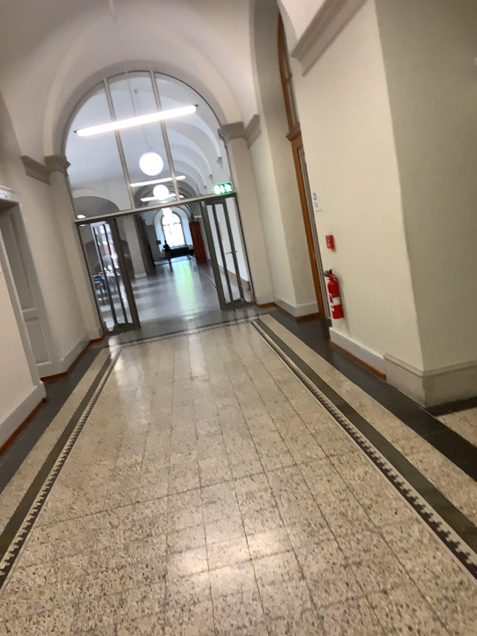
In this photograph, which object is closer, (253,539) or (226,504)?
(253,539)

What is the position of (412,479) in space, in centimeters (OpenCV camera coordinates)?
(92, 87, 281)

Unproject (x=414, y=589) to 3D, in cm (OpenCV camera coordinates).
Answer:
(69, 107, 207)

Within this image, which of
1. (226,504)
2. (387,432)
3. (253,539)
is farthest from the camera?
(387,432)

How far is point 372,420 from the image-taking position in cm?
371

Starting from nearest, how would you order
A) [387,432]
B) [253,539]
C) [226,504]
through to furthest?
[253,539] < [226,504] < [387,432]

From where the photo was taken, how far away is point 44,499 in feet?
11.4

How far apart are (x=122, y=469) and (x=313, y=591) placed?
1.90 meters

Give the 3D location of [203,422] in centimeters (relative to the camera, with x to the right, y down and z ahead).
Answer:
(-29, 86, 430)

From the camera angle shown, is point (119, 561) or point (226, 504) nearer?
point (119, 561)

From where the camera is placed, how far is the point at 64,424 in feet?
15.9

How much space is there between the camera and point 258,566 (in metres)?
2.37

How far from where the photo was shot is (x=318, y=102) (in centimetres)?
491

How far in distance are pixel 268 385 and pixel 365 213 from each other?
1.80m

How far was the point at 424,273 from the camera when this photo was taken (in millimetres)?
3672

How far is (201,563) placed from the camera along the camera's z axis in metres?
2.47

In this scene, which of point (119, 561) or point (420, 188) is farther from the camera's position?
point (420, 188)

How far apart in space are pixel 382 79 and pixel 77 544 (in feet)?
11.0

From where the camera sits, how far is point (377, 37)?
3.40 m

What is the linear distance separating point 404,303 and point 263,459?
1.50 meters

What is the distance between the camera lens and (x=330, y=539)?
247 cm

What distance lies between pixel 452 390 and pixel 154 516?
2220mm

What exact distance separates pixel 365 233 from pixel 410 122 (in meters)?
1.03
